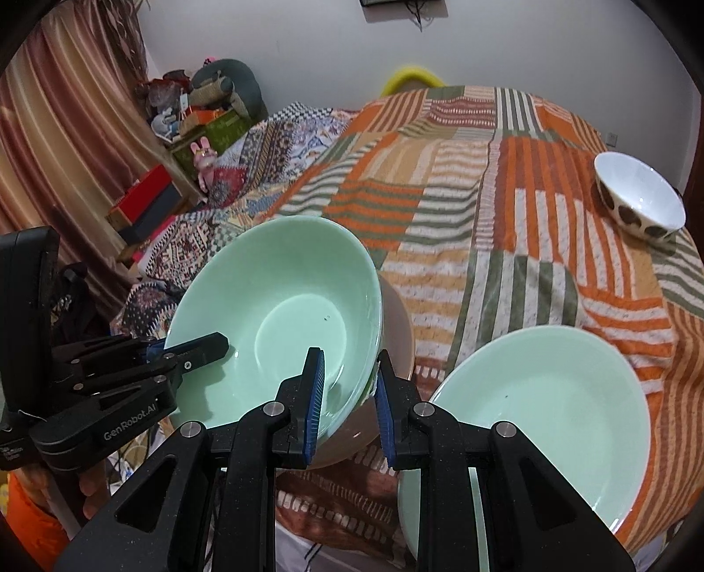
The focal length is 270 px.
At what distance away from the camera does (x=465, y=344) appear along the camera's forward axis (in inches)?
7.11

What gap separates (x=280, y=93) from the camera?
129.5 centimetres

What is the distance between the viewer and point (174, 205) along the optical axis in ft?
2.878

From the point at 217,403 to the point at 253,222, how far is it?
546mm

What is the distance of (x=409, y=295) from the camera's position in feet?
0.742

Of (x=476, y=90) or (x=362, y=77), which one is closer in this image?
(x=476, y=90)

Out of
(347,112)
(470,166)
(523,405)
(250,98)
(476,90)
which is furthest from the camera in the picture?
(250,98)

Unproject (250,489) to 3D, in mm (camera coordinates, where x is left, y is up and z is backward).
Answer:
(21, -45, -47)

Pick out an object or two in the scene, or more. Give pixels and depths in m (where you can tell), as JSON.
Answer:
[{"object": "beige bowl", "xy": [398, 326]}, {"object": "orange striped blanket", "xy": [462, 198], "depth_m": 0.274}]

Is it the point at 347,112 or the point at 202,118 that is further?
the point at 202,118

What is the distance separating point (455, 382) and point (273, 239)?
0.147 metres

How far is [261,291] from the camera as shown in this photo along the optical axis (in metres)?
0.187

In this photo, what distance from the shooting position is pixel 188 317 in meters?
0.167

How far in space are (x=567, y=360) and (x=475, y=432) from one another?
5.21 inches

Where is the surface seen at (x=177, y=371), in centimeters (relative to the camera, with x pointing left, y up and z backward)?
(9.8, -4.6, -13.2)

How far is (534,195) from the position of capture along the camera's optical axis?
223 mm

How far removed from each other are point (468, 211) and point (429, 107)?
19.89 inches

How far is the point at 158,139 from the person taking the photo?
3.872 ft
